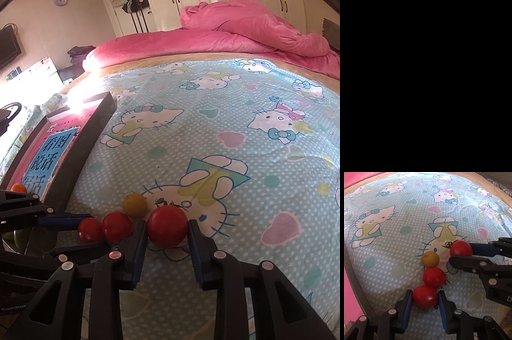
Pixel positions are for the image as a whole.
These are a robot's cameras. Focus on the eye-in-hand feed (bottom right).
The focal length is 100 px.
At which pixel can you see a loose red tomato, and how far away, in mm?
(434, 277), 116 mm

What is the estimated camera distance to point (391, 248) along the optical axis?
14.5cm

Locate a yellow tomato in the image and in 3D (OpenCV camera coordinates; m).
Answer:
(430, 258), at (0.003, 0.004, 0.130)

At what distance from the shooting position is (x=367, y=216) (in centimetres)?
18.0

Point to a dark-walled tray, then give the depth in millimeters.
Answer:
[346,257], 114 millimeters

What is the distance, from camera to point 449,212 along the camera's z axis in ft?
0.68

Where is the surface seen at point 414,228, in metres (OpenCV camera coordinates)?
(-0.024, -0.050, 0.171)

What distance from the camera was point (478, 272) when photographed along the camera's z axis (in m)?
0.09

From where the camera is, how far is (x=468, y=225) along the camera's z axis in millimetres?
192

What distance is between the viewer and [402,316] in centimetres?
6.7

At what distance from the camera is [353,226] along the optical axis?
16.2 centimetres

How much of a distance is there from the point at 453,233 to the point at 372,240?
0.14m

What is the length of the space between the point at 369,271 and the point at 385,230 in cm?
7.7

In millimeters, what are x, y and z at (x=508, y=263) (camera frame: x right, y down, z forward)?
(159, 10, 149)

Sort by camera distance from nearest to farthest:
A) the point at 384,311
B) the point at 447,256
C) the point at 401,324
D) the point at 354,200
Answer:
1. the point at 401,324
2. the point at 384,311
3. the point at 447,256
4. the point at 354,200

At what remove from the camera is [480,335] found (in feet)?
0.17

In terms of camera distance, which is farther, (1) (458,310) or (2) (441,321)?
(2) (441,321)

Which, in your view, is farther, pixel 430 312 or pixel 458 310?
pixel 430 312

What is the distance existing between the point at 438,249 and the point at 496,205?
360 mm

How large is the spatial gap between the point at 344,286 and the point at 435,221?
192 mm

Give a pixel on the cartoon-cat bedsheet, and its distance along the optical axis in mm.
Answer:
(402, 210), 196 mm
